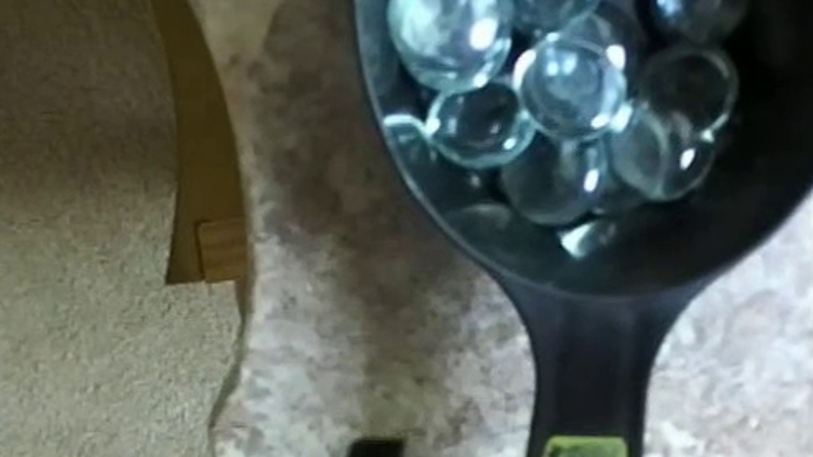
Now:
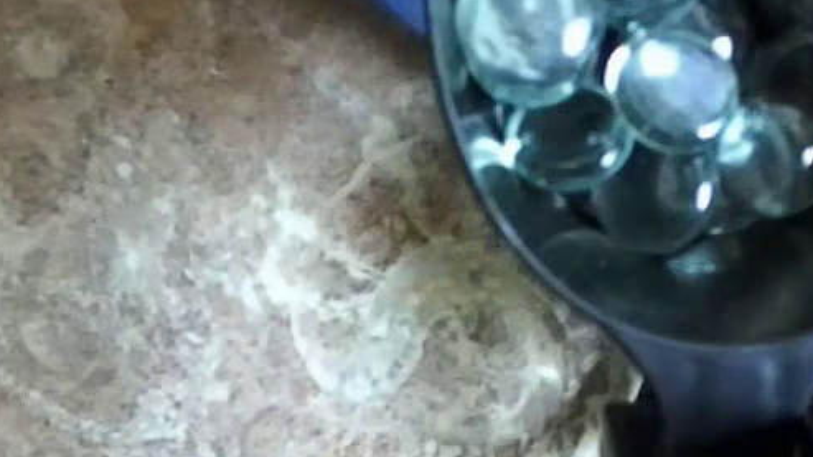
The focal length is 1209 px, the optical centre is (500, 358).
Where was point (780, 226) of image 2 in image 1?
moved
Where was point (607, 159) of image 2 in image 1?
moved
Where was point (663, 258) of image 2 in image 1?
moved
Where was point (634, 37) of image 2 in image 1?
moved
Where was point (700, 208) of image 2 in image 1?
moved
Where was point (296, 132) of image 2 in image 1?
out of view
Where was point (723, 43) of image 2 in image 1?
moved
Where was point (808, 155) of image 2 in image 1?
moved
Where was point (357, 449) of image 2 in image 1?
out of view
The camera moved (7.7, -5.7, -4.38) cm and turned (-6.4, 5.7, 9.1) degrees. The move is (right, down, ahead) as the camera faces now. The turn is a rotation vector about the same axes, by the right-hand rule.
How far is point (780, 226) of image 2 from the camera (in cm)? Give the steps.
Same point in image 1: it moved, so can't triangulate
Estimated depth: about 17.8 cm
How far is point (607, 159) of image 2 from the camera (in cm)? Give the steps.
Same point in image 1: it moved, so can't triangulate
Estimated depth: about 17.2 cm
